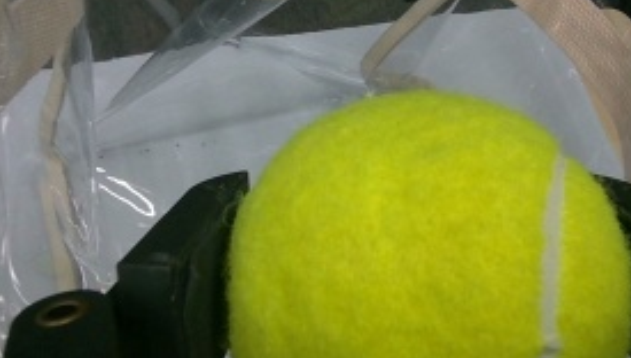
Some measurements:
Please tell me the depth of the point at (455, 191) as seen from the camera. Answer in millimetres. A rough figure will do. 63 millimetres
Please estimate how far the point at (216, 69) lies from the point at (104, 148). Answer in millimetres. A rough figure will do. 84 millimetres
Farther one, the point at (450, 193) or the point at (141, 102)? the point at (141, 102)
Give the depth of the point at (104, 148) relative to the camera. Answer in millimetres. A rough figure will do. 319 millimetres
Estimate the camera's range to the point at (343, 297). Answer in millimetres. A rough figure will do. 62 millimetres
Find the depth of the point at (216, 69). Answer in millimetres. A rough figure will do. 334 millimetres
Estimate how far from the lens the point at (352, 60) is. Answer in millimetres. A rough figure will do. 340 millimetres
